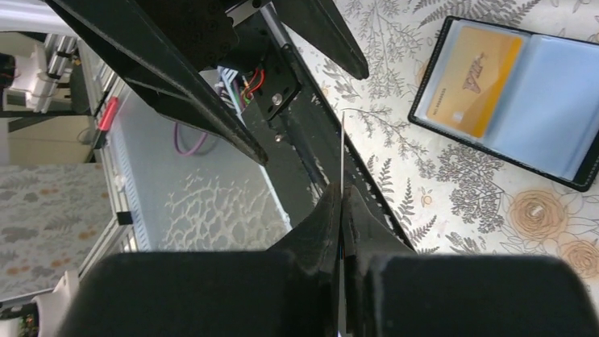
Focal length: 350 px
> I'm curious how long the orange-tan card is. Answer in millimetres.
85
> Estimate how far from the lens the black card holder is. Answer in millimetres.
248
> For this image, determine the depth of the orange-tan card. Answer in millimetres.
290
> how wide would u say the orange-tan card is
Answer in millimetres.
52
